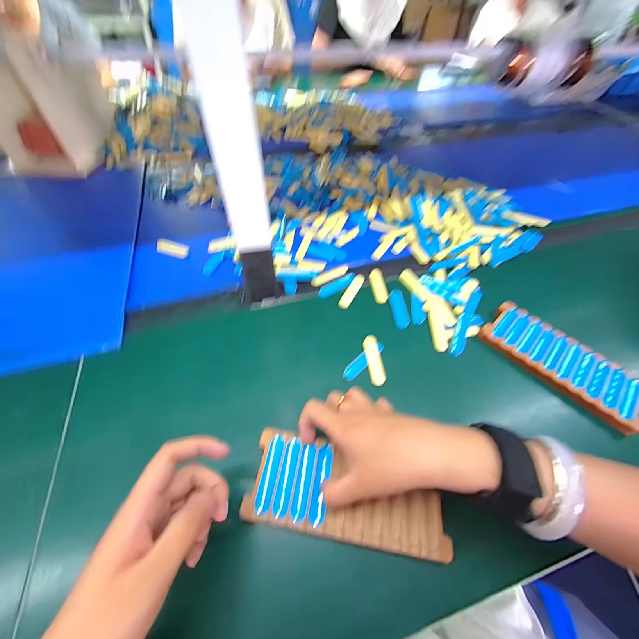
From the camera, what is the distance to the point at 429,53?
5.182 feet

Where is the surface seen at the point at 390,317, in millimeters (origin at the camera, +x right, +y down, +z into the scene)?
(102, -3, 401)

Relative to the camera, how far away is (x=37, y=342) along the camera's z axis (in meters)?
0.73

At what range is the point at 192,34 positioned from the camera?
19.0cm

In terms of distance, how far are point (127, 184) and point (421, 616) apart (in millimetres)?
928

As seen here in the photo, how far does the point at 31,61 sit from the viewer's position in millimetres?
562

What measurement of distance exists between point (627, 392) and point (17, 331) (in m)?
1.15

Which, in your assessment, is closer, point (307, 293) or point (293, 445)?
point (293, 445)

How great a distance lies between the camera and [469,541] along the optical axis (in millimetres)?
238

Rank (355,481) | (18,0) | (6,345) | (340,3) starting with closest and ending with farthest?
(355,481)
(6,345)
(18,0)
(340,3)

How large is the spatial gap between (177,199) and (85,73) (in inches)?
17.00

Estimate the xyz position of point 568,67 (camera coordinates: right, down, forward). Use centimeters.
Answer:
(63.2, -63.8, 71.1)

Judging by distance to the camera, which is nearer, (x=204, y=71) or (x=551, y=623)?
(x=204, y=71)

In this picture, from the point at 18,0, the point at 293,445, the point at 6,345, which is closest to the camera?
the point at 293,445

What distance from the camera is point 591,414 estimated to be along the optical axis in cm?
31.7

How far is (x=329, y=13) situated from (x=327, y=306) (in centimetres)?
160.0

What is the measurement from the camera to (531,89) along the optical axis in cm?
75.3

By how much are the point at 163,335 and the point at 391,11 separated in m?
1.83

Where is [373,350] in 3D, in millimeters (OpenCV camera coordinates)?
(68, 38, 351)

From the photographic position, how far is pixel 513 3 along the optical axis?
5.023ft

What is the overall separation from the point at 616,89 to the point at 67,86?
176.6 centimetres

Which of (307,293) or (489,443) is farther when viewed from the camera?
(307,293)

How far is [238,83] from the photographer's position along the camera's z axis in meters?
0.22
